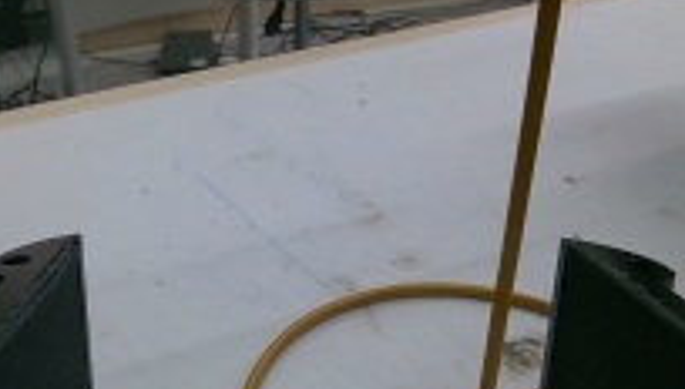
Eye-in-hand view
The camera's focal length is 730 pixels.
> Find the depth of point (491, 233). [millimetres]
370 mm.
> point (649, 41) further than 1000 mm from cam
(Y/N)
N.
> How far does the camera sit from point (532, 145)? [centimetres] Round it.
20 cm.
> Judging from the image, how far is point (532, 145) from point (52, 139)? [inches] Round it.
14 in.
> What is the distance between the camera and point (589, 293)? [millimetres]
100 mm.
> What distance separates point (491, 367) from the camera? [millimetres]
238 mm.
